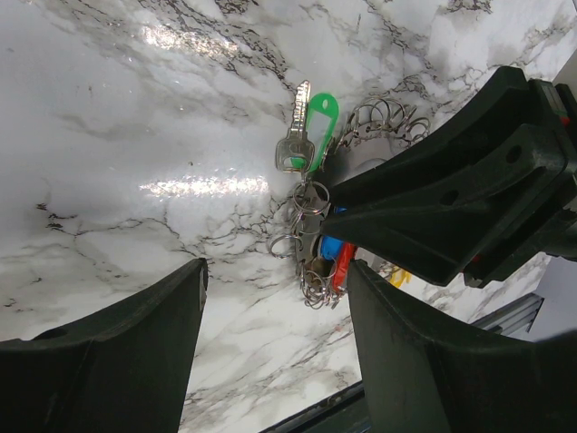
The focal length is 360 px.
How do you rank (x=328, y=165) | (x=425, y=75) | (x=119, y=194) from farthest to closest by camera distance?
(x=425, y=75)
(x=328, y=165)
(x=119, y=194)

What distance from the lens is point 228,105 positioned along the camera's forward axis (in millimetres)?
181

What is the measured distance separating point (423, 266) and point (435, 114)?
0.487ft

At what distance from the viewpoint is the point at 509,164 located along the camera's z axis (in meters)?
0.14

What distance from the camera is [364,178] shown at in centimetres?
21.6

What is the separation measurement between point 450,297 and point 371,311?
1.356 feet

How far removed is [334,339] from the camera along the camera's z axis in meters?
0.33

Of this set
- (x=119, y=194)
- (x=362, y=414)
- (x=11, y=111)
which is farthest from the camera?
(x=362, y=414)

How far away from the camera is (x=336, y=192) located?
228 mm

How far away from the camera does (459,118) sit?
18.4 centimetres

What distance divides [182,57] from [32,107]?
63 mm

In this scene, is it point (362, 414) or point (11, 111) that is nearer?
point (11, 111)

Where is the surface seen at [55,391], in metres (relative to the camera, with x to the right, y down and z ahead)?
(-0.037, 0.028, 0.056)

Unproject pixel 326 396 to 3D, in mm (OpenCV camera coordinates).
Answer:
(39, 185, 362)

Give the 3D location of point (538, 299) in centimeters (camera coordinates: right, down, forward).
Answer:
(56.3, 18.6, 78.5)

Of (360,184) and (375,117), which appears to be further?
(375,117)

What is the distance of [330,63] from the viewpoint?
0.687 feet

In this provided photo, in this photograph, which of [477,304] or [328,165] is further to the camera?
[477,304]

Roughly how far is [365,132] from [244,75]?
10.1cm

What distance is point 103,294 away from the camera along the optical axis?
0.586 feet

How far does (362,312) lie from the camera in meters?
0.12

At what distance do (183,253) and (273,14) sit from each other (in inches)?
5.25

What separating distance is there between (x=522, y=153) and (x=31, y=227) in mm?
201
